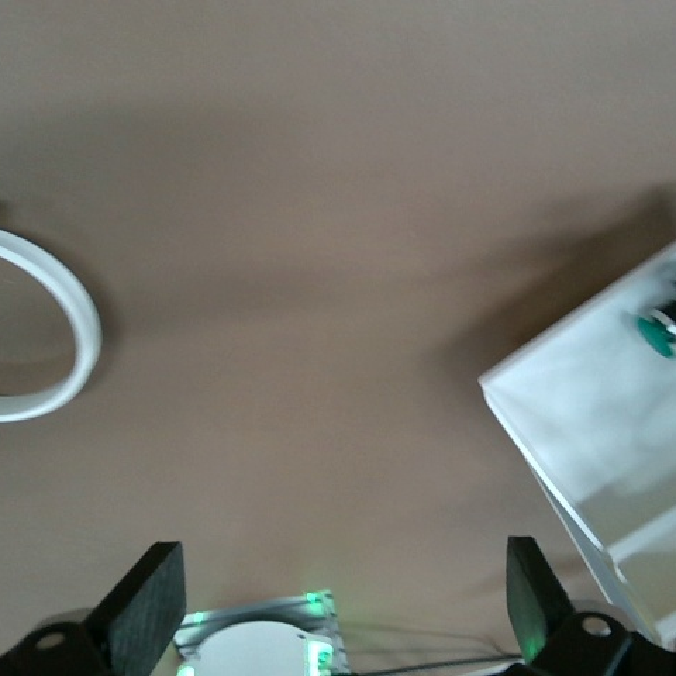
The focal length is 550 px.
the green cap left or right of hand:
right
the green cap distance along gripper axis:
10.4 inches
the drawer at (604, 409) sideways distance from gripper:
right 8.2 inches
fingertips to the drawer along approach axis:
12.7 inches
